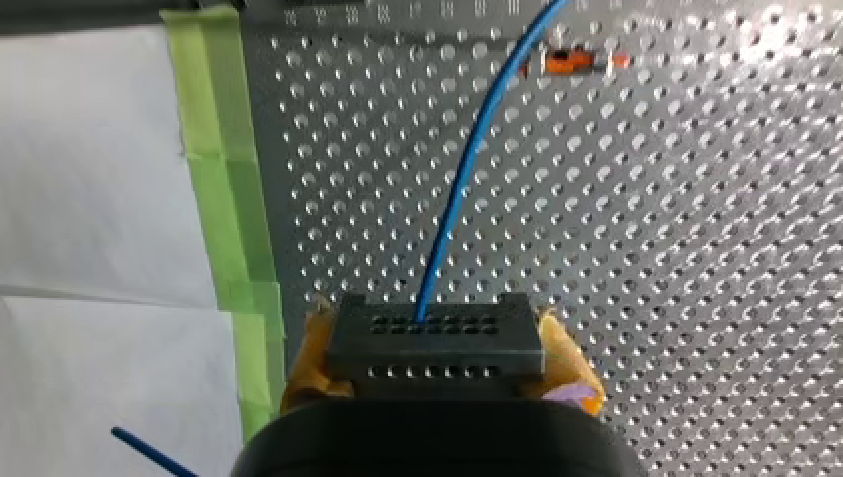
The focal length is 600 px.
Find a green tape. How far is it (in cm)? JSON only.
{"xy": [203, 32], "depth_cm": 39.1}
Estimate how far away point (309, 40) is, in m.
0.39
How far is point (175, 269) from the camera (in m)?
0.46
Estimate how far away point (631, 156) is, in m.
0.39
